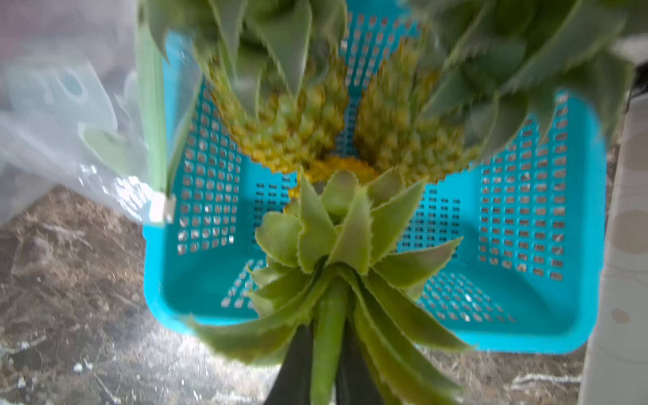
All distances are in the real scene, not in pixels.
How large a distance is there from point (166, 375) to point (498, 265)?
0.400 meters

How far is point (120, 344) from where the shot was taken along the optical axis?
0.266m

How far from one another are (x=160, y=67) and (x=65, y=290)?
0.300m

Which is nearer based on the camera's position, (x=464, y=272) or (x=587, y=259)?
(x=587, y=259)

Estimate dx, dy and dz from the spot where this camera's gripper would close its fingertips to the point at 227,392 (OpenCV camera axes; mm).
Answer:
(-114, 162, 175)

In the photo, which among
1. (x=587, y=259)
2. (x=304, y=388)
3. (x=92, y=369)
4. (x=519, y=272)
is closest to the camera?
(x=304, y=388)

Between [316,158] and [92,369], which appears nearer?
[316,158]

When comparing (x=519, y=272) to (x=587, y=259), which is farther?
(x=519, y=272)

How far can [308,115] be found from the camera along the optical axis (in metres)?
0.144

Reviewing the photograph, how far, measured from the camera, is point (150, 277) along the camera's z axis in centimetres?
16.7

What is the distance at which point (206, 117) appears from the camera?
0.649 ft

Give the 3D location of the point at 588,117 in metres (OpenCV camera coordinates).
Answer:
(0.220, -0.065, 0.187)

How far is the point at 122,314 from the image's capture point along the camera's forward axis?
267mm

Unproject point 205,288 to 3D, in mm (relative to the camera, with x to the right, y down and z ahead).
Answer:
(-101, 70, 193)

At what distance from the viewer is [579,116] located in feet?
0.629

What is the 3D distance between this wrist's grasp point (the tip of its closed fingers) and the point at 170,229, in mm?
143

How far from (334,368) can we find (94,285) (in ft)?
1.106

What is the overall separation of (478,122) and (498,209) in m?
0.191

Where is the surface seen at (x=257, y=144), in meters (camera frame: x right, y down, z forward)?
(-0.049, -0.040, 0.170)

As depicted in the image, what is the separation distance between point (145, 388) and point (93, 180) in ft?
0.850

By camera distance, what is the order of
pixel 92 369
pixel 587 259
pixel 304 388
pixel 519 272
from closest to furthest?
pixel 304 388, pixel 587 259, pixel 519 272, pixel 92 369

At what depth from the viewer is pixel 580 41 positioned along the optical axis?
0.062 meters

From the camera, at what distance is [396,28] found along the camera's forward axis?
199 millimetres

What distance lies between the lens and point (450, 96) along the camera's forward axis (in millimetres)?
108

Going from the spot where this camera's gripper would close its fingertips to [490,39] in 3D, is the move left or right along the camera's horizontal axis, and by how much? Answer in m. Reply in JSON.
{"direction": "right", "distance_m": 0.056}

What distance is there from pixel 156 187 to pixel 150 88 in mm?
52

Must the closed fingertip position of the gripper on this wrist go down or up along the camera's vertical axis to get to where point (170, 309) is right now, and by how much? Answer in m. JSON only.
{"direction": "down", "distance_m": 0.024}
